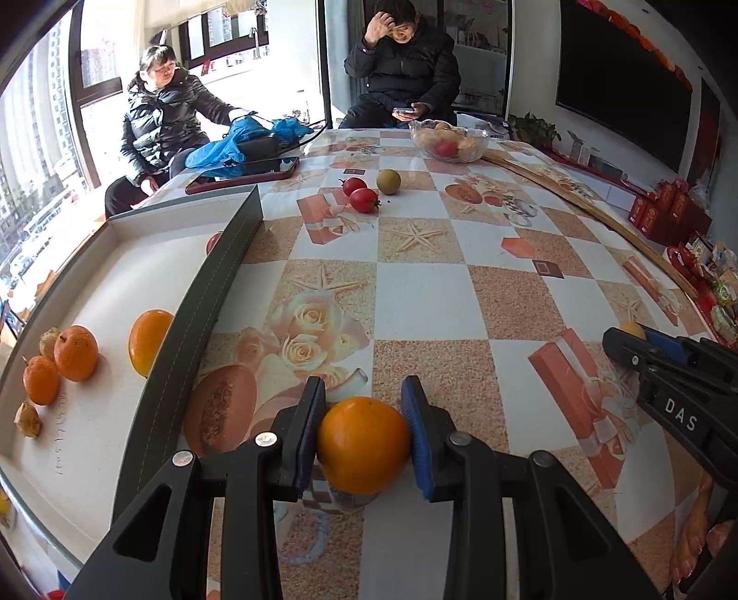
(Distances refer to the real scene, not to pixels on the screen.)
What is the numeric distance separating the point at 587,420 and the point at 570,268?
5.44 inches

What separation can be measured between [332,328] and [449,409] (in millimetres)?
75

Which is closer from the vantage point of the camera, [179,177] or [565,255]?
[565,255]

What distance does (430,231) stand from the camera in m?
0.220

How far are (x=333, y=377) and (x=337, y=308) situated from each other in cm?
4.6

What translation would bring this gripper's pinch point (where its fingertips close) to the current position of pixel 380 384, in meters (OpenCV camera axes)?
(0.009, -0.002, 0.001)

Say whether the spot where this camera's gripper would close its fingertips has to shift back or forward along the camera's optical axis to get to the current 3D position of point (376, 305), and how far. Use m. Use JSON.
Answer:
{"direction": "forward", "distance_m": 0.035}

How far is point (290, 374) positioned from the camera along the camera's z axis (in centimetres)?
13.5

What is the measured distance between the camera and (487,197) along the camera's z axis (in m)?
0.274

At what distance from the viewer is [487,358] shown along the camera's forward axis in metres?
0.138

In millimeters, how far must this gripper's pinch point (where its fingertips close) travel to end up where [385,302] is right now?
57

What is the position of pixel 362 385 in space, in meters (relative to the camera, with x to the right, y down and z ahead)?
(0.000, 0.033, 0.131)

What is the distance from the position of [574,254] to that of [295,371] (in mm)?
255

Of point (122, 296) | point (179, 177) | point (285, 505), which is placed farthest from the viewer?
point (179, 177)

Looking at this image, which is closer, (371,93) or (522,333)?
(522,333)

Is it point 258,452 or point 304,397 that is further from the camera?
point 304,397

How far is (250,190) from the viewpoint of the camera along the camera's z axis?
22.1cm

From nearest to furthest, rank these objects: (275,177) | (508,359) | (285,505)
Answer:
(285,505) < (508,359) < (275,177)

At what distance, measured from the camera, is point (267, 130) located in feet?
1.233

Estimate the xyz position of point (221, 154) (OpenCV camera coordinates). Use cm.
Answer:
(-23.3, -26.6, 37.4)

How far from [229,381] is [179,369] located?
0.028 m

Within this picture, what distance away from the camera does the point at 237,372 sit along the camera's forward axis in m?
0.135

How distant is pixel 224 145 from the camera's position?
1.202 feet

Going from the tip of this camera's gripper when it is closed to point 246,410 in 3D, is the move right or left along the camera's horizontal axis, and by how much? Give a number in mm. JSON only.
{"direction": "left", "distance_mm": 54}

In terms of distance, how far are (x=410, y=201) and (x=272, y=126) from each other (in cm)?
39.6

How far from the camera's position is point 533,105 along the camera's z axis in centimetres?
135.7

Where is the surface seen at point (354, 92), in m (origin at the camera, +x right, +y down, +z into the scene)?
(-0.043, -1.150, 1.140)
